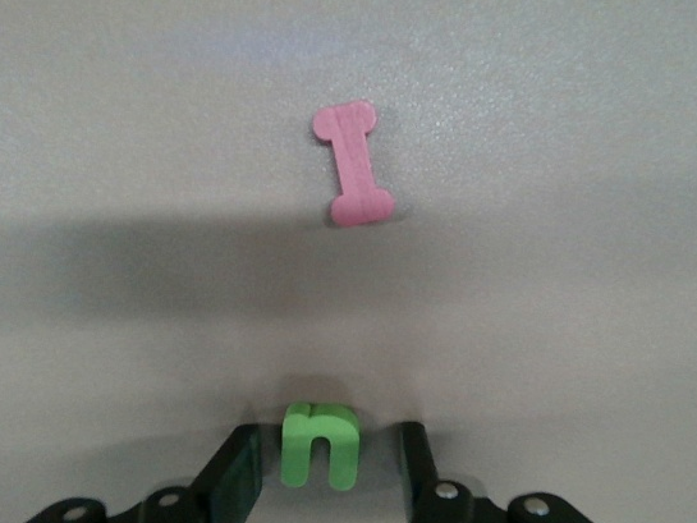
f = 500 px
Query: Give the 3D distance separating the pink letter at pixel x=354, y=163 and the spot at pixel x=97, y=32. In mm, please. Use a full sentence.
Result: The pink letter at pixel x=354, y=163 and the spot at pixel x=97, y=32 sit about 77 mm from each other.
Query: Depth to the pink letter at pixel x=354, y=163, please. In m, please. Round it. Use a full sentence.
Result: Looking through the camera, the pink letter at pixel x=354, y=163 is about 0.13 m away.
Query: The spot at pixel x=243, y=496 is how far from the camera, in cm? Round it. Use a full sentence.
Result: The spot at pixel x=243, y=496 lies at roughly 14 cm from the camera.
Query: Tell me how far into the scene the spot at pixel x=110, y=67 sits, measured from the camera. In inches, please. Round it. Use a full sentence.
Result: The camera sees the spot at pixel x=110, y=67 at a depth of 5 in.
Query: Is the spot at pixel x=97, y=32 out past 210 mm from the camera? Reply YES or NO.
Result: NO.
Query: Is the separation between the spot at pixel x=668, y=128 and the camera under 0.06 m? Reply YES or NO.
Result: NO.
